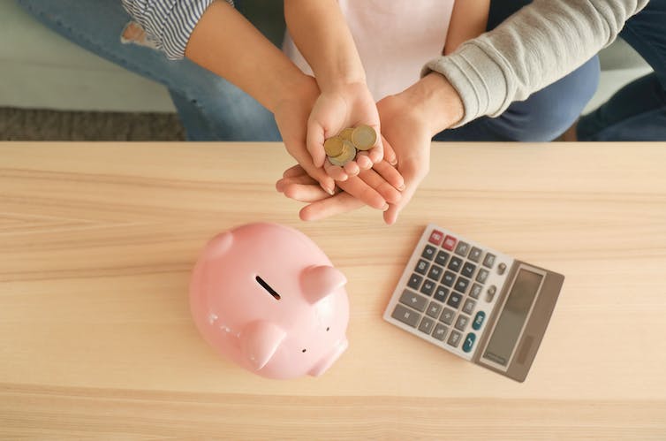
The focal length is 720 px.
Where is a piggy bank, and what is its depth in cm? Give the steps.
Pixel: (271, 301)
Edge pixels: (204, 248), (338, 356)
Apparent size = sqrt((338 - 204)^2 + (356 - 248)^2) = 172 px
Physical size ≈ 16.5 cm
Distance = focal length * physical size / apparent size = 720 * 16.5 / 172 = 69.1 cm
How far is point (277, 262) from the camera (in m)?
0.69
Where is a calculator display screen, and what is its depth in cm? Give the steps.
Pixel: (513, 316)
Edge pixels: (495, 361), (532, 271)
Apparent size = sqrt((532 - 495)^2 + (361 - 271)^2) = 97 px
Physical size ≈ 10.5 cm
Distance = focal length * physical size / apparent size = 720 * 10.5 / 97 = 77.9 cm
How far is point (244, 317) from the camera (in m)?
0.67
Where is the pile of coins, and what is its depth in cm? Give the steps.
Pixel: (349, 144)
Edge pixels: (327, 155), (374, 131)
Apparent size = sqrt((374 - 327)^2 + (155 - 131)^2) = 53 px
Physical size ≈ 5.6 cm
Distance = focal length * physical size / apparent size = 720 * 5.6 / 53 = 76.1 cm
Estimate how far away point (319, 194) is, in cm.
78.3
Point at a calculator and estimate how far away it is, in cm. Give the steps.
Pixel: (474, 301)
Edge pixels: (404, 273), (545, 330)
Apparent size = sqrt((545 - 404)^2 + (330 - 273)^2) = 152 px
Physical size ≈ 16.5 cm
Distance = focal length * physical size / apparent size = 720 * 16.5 / 152 = 78.2 cm
